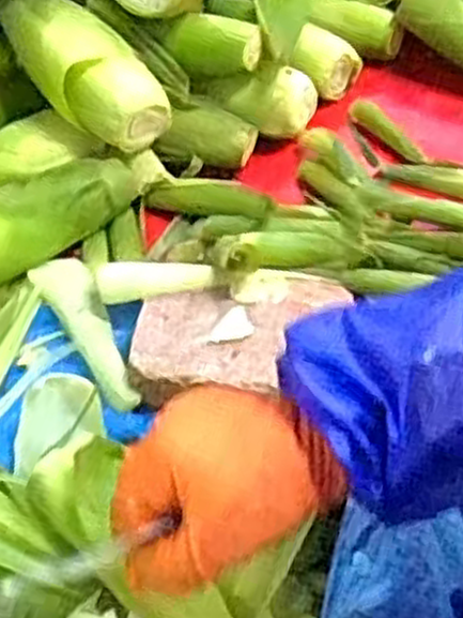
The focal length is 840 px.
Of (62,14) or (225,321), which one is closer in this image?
(225,321)

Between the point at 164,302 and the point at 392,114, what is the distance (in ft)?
1.138

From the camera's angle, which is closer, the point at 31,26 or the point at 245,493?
the point at 245,493

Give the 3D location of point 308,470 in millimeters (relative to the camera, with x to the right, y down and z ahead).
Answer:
(35, 72, 387)

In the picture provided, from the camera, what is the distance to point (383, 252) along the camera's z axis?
2.261ft

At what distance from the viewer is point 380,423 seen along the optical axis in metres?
0.373

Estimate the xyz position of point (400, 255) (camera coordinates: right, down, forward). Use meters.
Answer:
(0.140, -0.044, 0.688)

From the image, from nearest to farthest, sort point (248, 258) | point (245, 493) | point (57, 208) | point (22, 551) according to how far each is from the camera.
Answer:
point (245, 493) → point (22, 551) → point (248, 258) → point (57, 208)

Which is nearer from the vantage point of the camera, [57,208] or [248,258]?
[248,258]

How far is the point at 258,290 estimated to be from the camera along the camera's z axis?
2.158 feet

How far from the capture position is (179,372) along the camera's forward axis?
2.029ft

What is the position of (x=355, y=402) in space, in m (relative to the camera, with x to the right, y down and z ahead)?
(0.055, 0.041, 0.378)

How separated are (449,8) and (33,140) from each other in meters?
0.431

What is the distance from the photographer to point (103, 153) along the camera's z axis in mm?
765

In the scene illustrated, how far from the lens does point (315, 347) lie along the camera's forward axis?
395mm

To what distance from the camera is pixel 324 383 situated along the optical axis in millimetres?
384

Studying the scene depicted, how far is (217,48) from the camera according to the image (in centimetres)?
77.2

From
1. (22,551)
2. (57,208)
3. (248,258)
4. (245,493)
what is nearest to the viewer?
(245,493)

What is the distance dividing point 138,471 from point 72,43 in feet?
1.435

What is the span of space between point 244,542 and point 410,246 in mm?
368

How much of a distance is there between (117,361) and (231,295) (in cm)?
10.0

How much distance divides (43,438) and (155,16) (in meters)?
0.379

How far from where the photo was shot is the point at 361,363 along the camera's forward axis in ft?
1.267
